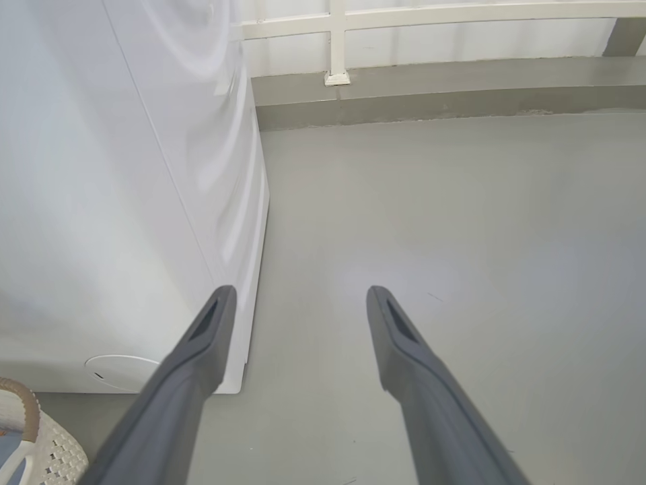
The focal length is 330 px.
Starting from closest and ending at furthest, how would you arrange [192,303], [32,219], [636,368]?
[32,219], [192,303], [636,368]

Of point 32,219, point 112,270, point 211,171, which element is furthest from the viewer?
point 211,171

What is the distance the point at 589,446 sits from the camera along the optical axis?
36.2cm

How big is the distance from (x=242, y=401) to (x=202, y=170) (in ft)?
0.935

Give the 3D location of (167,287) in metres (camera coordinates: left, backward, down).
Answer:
(0.113, -0.232, 0.033)

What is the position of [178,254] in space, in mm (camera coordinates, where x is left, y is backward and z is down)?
(105, -233, 9)

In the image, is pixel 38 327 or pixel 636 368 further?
pixel 636 368

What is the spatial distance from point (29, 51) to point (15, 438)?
0.435m

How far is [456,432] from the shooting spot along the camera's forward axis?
64 mm

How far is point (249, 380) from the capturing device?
418 millimetres

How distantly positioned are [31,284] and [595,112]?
117.8cm

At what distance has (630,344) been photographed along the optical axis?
44.2 cm

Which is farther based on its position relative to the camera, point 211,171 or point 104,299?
point 211,171

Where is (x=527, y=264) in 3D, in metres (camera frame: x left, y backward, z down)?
(-0.316, -0.541, 0.034)

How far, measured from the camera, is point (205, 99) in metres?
0.299

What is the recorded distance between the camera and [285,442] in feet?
1.206

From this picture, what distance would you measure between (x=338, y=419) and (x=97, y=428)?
0.957 feet

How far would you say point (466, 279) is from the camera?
52.4cm

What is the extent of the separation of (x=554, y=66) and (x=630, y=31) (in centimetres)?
26.0

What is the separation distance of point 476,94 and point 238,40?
655 millimetres

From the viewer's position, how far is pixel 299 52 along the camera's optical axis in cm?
91.0

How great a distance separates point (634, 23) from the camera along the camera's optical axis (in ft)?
3.134

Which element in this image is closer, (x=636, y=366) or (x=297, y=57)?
(x=636, y=366)
